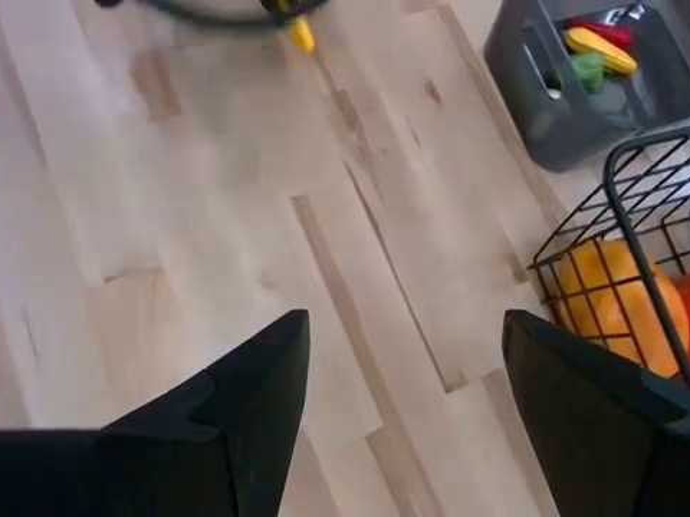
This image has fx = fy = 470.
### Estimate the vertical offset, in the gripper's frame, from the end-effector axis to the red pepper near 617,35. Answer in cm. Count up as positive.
9.1

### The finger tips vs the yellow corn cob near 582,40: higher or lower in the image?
Lower.

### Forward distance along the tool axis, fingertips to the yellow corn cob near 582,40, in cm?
29.9

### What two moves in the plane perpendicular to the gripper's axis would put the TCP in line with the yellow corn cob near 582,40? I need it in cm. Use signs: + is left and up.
-15.1, 8.5

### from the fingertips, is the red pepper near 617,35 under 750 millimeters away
Yes.

